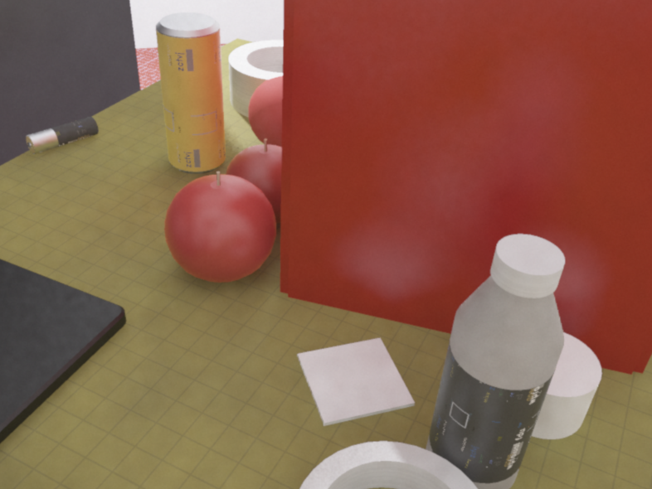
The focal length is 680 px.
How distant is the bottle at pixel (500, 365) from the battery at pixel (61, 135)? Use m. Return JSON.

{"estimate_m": 0.498}

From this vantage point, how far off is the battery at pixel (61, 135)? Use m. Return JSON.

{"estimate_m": 0.647}

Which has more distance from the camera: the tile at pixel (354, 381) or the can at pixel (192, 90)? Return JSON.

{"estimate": "can"}

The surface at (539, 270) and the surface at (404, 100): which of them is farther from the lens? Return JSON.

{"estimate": "surface at (404, 100)"}

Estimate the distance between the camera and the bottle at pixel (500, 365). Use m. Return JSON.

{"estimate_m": 0.311}

